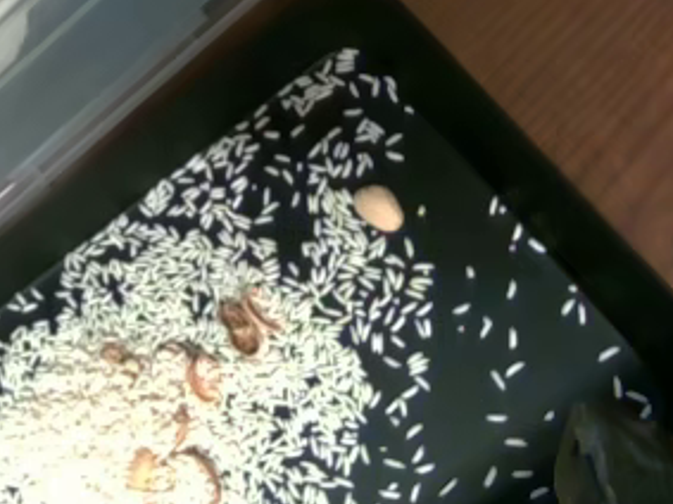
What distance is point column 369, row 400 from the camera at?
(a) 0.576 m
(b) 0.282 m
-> (b) 0.282 m
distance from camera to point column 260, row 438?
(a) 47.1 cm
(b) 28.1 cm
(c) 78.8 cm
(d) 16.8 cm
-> (b) 28.1 cm
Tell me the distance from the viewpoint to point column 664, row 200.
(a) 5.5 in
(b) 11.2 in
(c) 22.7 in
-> (b) 11.2 in
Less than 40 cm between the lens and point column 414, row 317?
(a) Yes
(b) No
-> (a) Yes
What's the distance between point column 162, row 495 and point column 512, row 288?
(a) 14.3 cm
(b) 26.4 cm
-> (a) 14.3 cm
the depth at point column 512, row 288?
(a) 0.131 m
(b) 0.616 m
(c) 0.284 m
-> (c) 0.284 m
